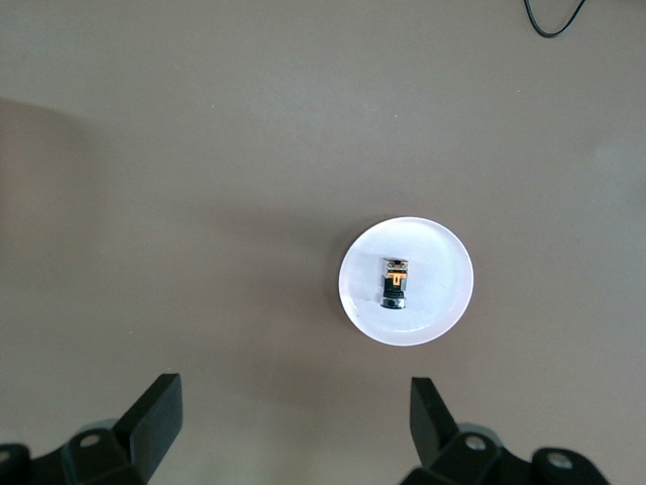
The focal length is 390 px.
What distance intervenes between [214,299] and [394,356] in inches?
10.93

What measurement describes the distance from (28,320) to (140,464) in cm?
60.7

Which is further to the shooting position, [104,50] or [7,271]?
[7,271]

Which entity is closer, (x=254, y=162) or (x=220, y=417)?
(x=254, y=162)

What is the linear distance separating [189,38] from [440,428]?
1.761ft

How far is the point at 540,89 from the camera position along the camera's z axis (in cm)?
49.9

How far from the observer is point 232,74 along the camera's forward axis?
0.50 m

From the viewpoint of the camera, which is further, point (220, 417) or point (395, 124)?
point (220, 417)

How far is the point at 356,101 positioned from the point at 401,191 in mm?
132

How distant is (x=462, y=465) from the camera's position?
0.316 feet

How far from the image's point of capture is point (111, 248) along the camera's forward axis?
1.819 ft

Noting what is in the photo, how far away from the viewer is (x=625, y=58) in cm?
49.0

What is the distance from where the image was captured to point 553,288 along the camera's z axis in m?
0.55

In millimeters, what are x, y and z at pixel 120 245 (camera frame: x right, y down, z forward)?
(-292, 1, 553)

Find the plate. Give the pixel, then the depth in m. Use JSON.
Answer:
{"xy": [443, 303], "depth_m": 0.557}

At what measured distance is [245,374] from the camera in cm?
59.2

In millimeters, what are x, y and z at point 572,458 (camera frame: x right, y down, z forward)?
(61, 53, 95)

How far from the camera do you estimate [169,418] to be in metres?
0.14
